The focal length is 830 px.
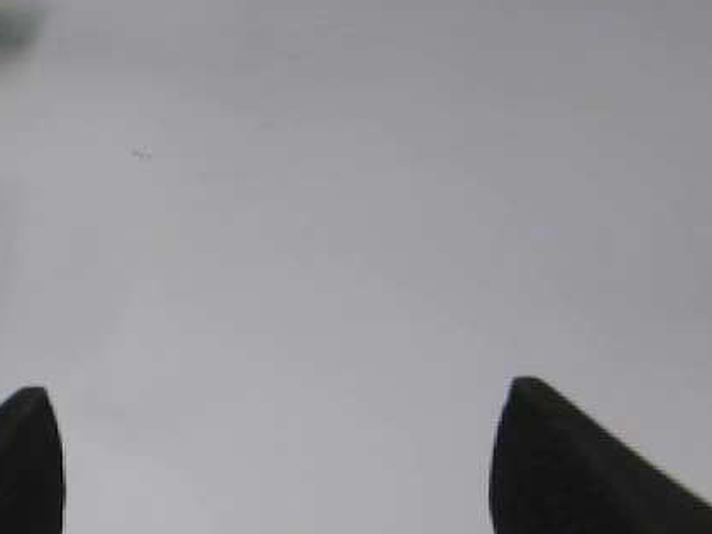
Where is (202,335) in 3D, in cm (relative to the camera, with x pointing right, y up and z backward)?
(-7.1, -3.2, -38.1)

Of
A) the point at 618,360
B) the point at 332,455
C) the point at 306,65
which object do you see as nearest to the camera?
the point at 332,455

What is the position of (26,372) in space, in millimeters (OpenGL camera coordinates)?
(-147, -47, -362)

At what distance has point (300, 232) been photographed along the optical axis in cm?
42.5

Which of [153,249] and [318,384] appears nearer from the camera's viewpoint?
[318,384]

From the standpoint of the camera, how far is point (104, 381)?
1.189 ft

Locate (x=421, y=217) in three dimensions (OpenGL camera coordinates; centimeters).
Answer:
(3.4, 2.6, -43.7)

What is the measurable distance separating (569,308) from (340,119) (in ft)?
0.558

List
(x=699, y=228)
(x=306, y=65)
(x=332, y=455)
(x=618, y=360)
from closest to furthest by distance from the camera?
1. (x=332, y=455)
2. (x=618, y=360)
3. (x=699, y=228)
4. (x=306, y=65)

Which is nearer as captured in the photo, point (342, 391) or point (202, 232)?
point (342, 391)

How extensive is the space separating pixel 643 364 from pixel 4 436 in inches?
13.38

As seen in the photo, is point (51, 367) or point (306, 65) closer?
point (51, 367)

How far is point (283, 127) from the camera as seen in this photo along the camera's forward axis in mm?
473

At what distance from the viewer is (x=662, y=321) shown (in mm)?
404

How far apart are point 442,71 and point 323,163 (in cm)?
10.9

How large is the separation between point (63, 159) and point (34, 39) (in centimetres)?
11.3

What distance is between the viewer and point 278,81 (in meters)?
0.499

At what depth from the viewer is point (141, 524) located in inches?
12.74

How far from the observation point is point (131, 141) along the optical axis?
0.458 m

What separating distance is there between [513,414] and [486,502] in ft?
0.793

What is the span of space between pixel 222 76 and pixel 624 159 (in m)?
0.236

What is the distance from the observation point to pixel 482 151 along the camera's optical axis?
1.547 feet

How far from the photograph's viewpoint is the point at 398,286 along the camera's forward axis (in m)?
0.407
